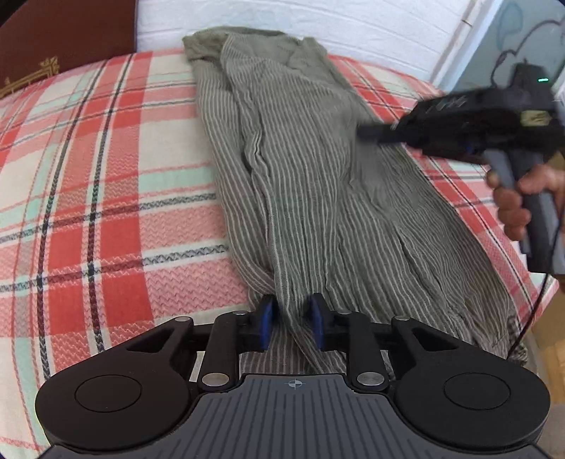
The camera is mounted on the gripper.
* **camera proximity the white brick wall at (353,25) vs the olive garment at (303,184):** olive garment
* **the spot at (334,293) to the spot at (142,291) straight line (meters):** 0.125
* **the spot at (195,156) z distance from camera (meters):** 0.224
* **the spot at (260,248) depth from viewpoint (meters):** 0.175
